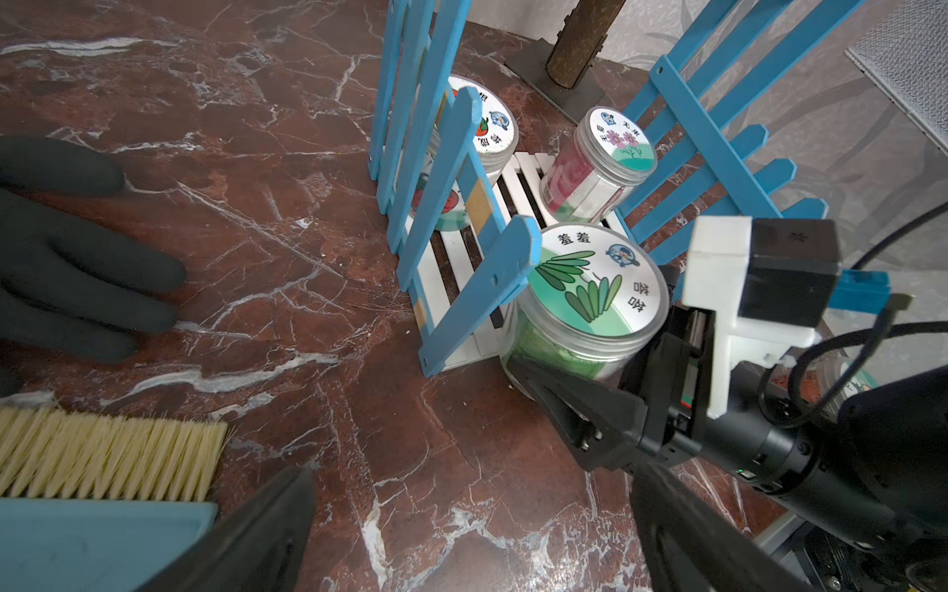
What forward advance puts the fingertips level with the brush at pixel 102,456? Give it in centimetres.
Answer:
5.7 cm
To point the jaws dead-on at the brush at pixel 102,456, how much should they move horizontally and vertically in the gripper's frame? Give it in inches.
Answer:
Left 7.6 in; down 2.4 in
